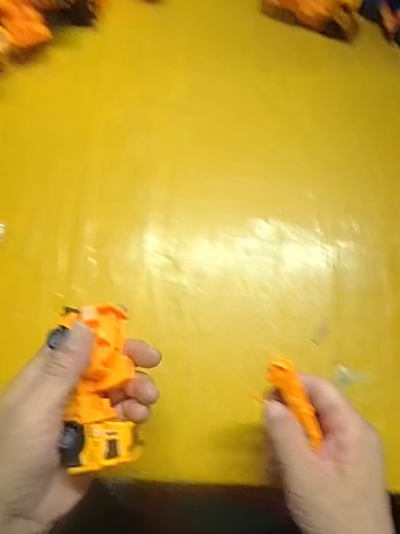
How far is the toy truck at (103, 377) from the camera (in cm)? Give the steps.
Endpoints: (97, 304), (97, 472)
Actual size: about 11.0 cm
Size in pixels = 472 - 304 = 168 px
Focal length: about 440 px
Depth = focal length * actual size / size in pixels = 440 * 11.0 / 168 = 28.8 cm
